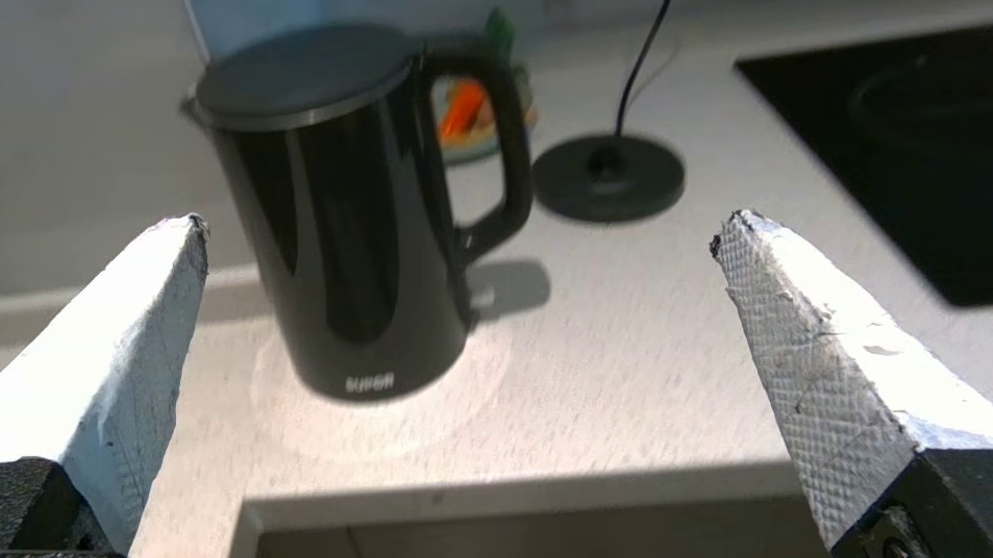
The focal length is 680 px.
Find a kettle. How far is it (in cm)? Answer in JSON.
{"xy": [313, 111], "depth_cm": 35.7}
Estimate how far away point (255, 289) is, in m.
0.556
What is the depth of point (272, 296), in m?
0.457
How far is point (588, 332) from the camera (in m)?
0.498
